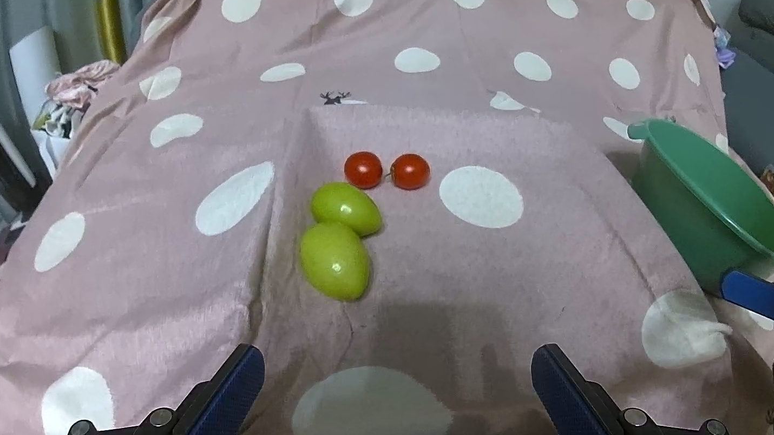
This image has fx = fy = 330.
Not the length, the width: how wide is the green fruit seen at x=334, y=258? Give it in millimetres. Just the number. 37
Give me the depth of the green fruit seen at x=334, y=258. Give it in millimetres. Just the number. 169
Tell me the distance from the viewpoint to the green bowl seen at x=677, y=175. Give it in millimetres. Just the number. 179
